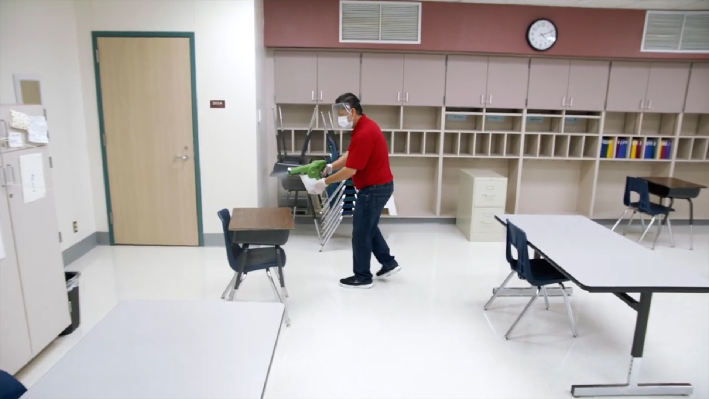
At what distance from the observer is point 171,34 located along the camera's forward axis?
4.55 metres

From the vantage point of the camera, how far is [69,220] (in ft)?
14.6

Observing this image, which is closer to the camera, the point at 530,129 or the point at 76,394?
the point at 76,394

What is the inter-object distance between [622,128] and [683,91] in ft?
2.64

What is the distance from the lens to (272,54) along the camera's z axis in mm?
5535

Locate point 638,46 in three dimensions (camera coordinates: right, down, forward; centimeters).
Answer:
(355, -191, 559)

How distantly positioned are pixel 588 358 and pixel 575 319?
59cm

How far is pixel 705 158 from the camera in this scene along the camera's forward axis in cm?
608

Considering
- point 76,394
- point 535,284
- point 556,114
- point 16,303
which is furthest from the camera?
point 556,114

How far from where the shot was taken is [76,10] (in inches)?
177

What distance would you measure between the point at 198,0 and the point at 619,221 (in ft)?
18.1

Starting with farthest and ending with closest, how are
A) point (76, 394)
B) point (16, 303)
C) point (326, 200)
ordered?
1. point (326, 200)
2. point (16, 303)
3. point (76, 394)

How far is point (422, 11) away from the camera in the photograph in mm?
5391

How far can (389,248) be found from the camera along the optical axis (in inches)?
189

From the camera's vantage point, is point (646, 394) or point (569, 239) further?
point (569, 239)

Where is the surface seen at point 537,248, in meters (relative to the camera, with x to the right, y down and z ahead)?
(1.23, 0.33, 3.01)

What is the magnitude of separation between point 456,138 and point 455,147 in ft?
0.43

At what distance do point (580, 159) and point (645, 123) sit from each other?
1152 mm

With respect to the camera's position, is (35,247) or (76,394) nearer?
(76,394)

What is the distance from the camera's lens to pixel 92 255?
15.4 ft

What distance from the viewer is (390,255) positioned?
169 inches

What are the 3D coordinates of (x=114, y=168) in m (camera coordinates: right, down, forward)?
(-2.58, -0.34, 4.81)

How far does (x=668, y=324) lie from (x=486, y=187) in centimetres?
230
